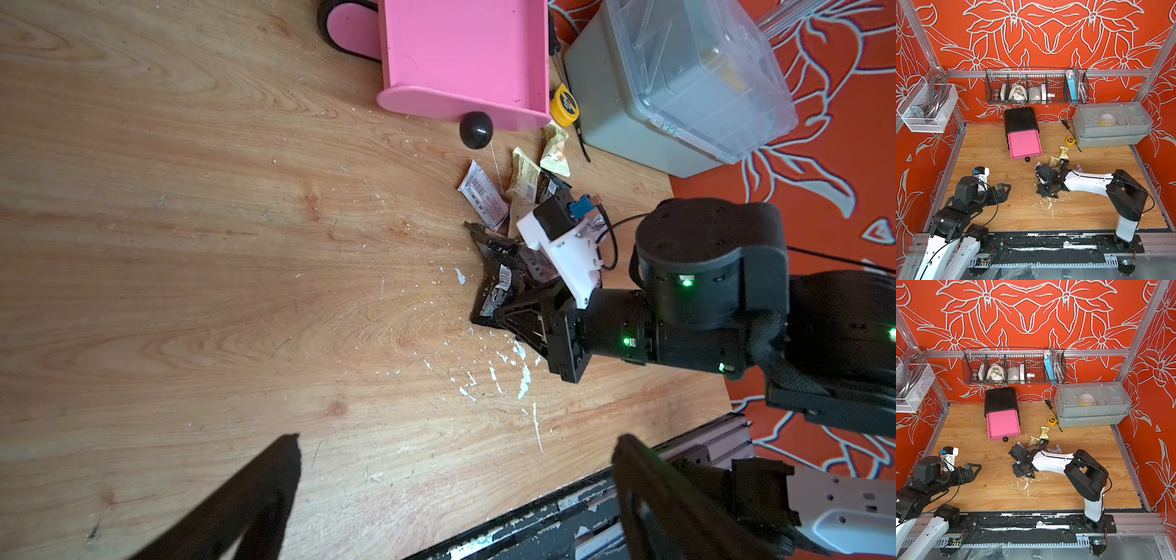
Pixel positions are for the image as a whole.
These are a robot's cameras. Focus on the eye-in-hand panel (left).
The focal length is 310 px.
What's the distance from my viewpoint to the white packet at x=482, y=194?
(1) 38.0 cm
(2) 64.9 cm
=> 1
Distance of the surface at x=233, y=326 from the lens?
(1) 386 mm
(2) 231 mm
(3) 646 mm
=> 2
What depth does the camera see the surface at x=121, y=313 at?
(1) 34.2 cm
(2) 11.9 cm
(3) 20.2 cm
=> 3
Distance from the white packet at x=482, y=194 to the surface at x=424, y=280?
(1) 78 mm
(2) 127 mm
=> 2
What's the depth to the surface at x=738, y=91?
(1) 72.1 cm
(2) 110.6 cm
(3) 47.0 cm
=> 3
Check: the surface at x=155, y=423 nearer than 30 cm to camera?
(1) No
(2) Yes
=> 2
